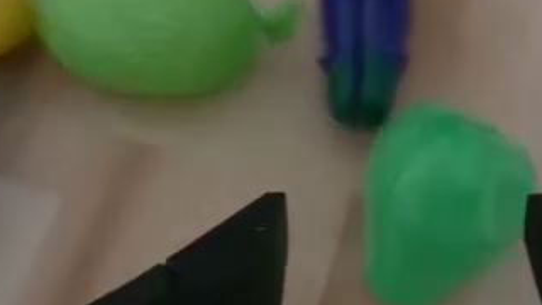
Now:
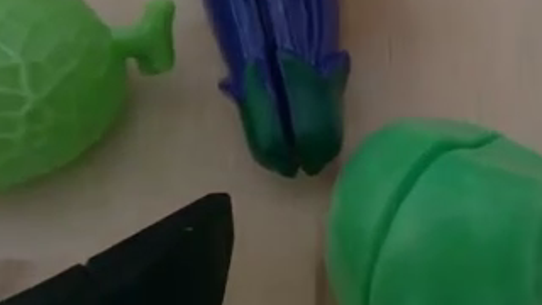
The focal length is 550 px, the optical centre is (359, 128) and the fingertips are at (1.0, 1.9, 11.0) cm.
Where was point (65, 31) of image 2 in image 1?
[231, 4]
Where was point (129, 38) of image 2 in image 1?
[267, 18]
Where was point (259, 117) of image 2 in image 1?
[340, 85]
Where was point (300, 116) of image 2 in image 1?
[368, 90]
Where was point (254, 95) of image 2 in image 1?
[340, 71]
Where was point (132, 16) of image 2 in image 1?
[272, 4]
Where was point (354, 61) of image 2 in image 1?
[412, 62]
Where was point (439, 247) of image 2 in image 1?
[431, 192]
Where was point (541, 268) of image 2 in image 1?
[495, 222]
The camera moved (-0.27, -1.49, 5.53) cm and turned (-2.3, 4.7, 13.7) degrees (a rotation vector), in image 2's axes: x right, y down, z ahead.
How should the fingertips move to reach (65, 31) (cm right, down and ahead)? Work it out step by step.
Match in image 1: (231, 4)
Lens distortion: small
Without the rotation = (231, 4) rotated by (2.3, -4.7, -13.7) degrees = (152, 18)
Shift in x = 152 - 65 = 87 px
Pixels from centre = 152 - 359 = -207 px
Depth = (focal length * move right - pixels from centre * move ahead) / shift = (550 * (-0.27) - (-207) * 5.53) / 87 = (-148.5 - (-1144.71)) / 87 = 996.21 / 87 = 11.5 cm
Right of the camera = (x - centre x) * depth / focal length = (65 - 359) * 11.5 / 550 = -6.1 cm
Down from the camera = (y - centre y) * depth / focal length = (31 - 128) * 11.5 / 550 = -2.0 cm
From the fingertips = (right, down, depth) - fingertips = (-6.1, -2.0, 11.5) - (1.0, 1.9, 11.0) = (-7.1, -3.9, 0.5) cm
Would the fingertips close on that exact spot? no
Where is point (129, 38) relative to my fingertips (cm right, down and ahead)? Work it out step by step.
Match in image 1: (267, 18)
Lens distortion: small
Without the rotation = (267, 18) rotated by (2.3, -4.7, -13.7) degrees = (192, 24)
Shift in x = 192 - 129 = 63 px
Pixels from centre = 192 - 359 = -167 px
Depth = (focal length * move right - pixels from centre * move ahead) / shift = (550 * (-0.27) - (-167) * 5.53) / 63 = (-148.5 - (-923.51)) / 63 = 775.01 / 63 = 12.3 cm
Right of the camera = (x - centre x) * depth / focal length = (129 - 359) * 12.3 / 550 = -5.1 cm
Down from the camera = (y - centre y) * depth / focal length = (38 - 128) * 12.3 / 550 = -2.0 cm
From the fingertips = (right, down, depth) - fingertips = (-5.1, -2.0, 12.3) - (1.0, 1.9, 11.0) = (-6.1, -3.9, 1.3) cm
Would the fingertips close on that exact spot? no
